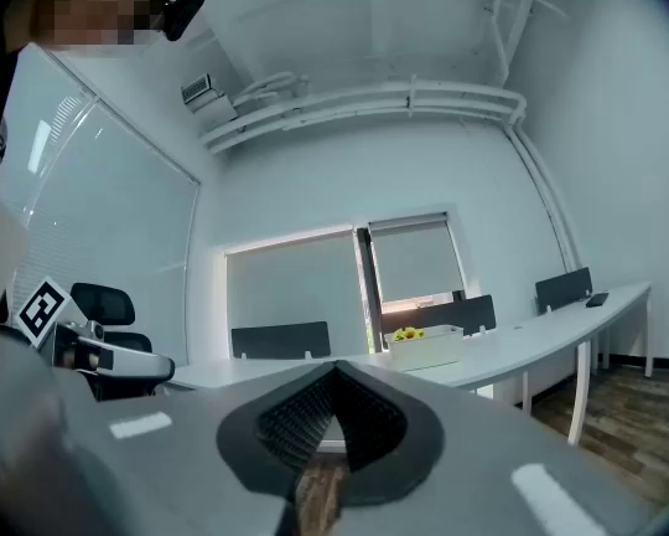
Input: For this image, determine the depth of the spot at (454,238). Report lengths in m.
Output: 1.38
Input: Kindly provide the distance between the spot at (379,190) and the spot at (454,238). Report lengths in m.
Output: 0.73
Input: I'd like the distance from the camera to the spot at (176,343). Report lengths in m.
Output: 1.06
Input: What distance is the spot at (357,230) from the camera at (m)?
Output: 1.60
